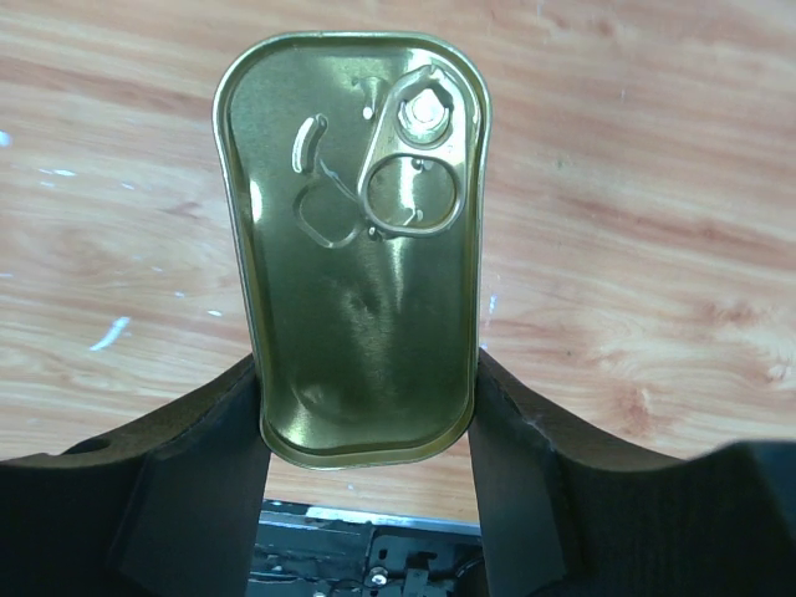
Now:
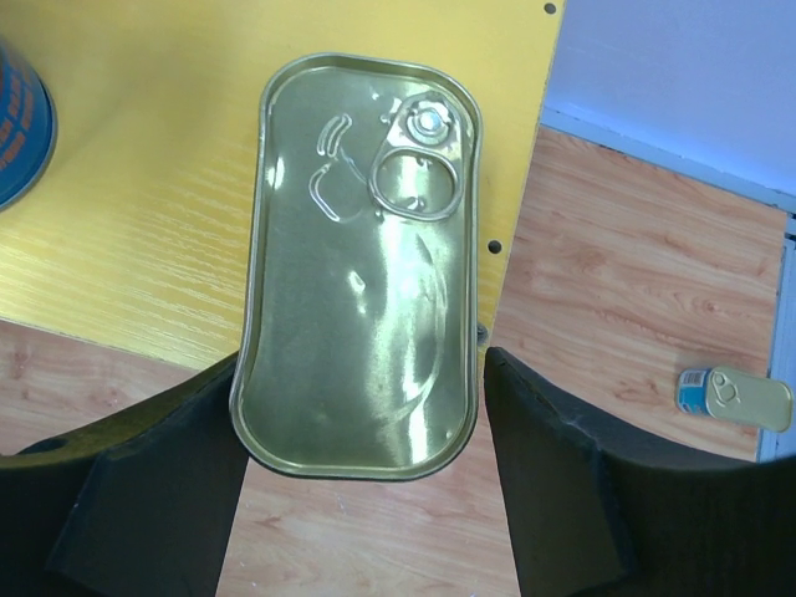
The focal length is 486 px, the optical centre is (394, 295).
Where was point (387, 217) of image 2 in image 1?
moved
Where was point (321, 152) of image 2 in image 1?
moved
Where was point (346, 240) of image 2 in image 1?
moved
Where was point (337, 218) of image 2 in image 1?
moved
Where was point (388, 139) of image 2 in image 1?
moved
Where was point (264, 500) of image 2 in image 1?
[169, 178]
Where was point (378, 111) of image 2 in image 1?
moved
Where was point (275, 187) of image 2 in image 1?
moved
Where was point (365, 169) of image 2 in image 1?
moved
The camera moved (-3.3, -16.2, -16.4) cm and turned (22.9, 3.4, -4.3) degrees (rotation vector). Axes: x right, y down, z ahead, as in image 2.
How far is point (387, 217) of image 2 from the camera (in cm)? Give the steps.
Match in image 1: it moved, so can't triangulate
Estimated depth ≈ 13.9 cm
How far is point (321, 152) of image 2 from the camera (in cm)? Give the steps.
Match in image 1: it moved, so can't triangulate
Estimated depth ≈ 14.3 cm
